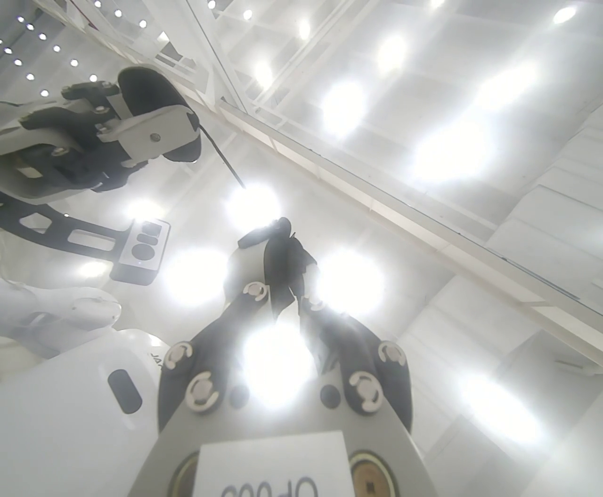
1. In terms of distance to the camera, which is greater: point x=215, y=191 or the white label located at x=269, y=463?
Point x=215, y=191.
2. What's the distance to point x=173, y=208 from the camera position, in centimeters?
436.5 cm.
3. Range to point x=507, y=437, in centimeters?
391.5 cm.
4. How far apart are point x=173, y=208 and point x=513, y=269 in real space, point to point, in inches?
272.1 in.
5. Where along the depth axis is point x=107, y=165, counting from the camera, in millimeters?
120 mm.
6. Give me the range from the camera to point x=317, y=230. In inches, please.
210.3 in.
